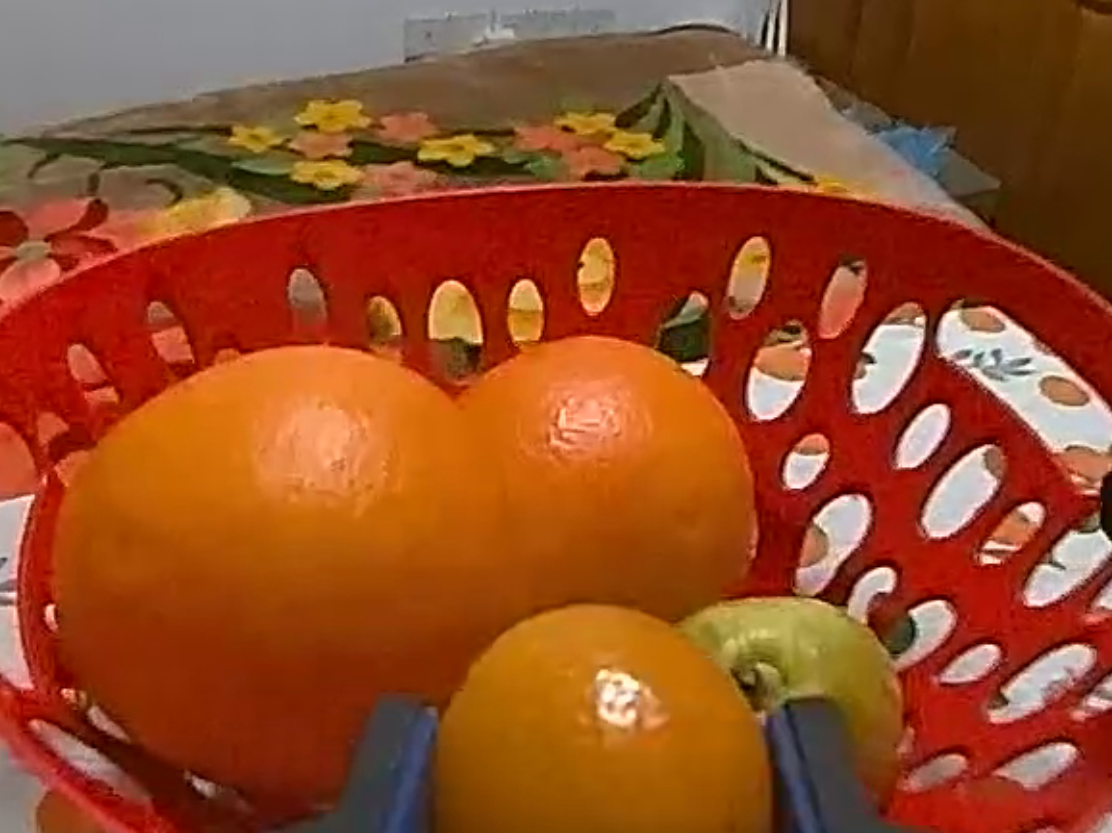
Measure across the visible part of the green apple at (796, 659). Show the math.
Actual span ≈ 4.4 cm
Edge pixels: (717, 605), (903, 732)
Span in the image = sqrt((903 - 717)^2 + (732 - 605)^2) = 225 px
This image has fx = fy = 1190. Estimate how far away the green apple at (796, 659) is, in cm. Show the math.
Distance = focal length * actual span / span in the image = 1190 * 4.4 / 225 = 23.3 cm
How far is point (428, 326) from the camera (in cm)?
31.5
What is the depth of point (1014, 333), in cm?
45.9
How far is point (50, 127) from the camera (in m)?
1.221
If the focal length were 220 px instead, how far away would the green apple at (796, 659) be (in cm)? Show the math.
Distance = focal length * actual span / span in the image = 220 * 4.4 / 225 = 4.3 cm
